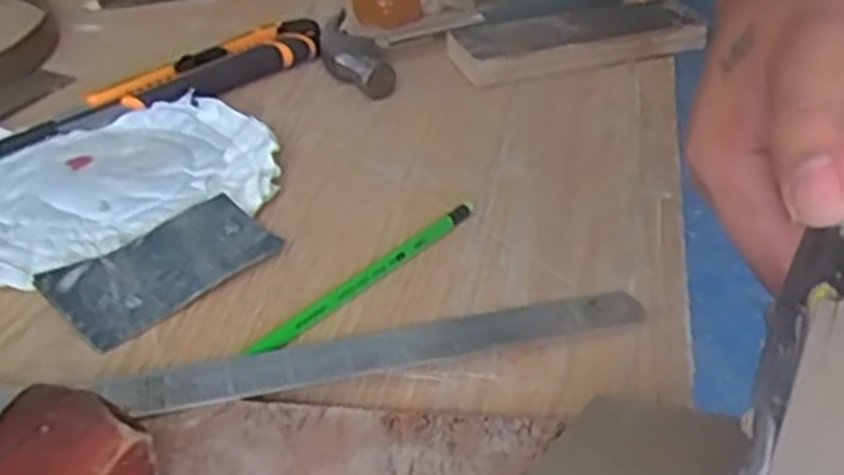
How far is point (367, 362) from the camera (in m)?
0.381
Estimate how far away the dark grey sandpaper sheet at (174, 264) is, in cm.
42.8
